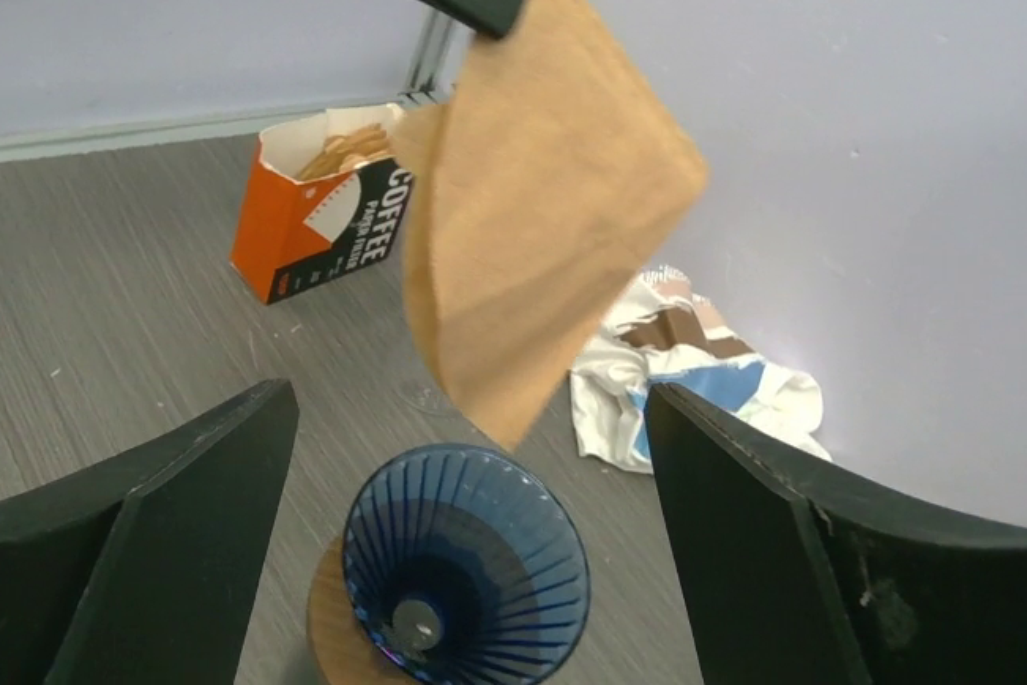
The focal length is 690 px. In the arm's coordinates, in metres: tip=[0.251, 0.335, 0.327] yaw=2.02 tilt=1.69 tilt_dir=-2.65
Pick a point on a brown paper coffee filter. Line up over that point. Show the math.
Brown paper coffee filter: at (563, 168)
Where the gripper would land: (349, 615)
Error right in the image ≈ 0.016 m
Error up in the image ≈ 0.059 m
Image right, in the arm's axes = (cos(yaw), sin(yaw)) = (cos(2.02), sin(2.02)) = (-0.434, 0.901)
Image up, in the arm's axes = (-sin(yaw), cos(yaw)) = (-0.901, -0.434)
Move = error right × image right + error up × image up = 0.016 × (-0.434, 0.901) + 0.059 × (-0.901, -0.434) = (-0.060, -0.011) m
Target = tip + move = (0.251, 0.335) + (-0.060, -0.011) = (0.191, 0.324) m
Distance to move = √((-0.060)² + (-0.011)²) = 0.061 m
Lined up already (within 0.02 m)? 0.061 ≥ 0.02, so no
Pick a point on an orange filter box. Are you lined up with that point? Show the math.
Orange filter box: at (317, 226)
Where the gripper would land: (349, 615)
Error right in the image ≈ -0.048 m
Error up in the image ≈ 0.323 m
Image right, in the arm's axes = (cos(yaw), sin(yaw)) = (cos(2.02), sin(2.02)) = (-0.434, 0.901)
Image up, in the arm's axes = (-sin(yaw), cos(yaw)) = (-0.901, -0.434)
Move = error right × image right + error up × image up = -0.048 × (-0.434, 0.901) + 0.323 × (-0.901, -0.434) = (-0.270, -0.183) m
Target = tip + move = (0.251, 0.335) + (-0.270, -0.183) = (-0.019, 0.152) m
Distance to move = √((-0.270)² + (-0.183)²) = 0.326 m
Lined up (within 0.02 m)? 0.326 ≥ 0.02, so no
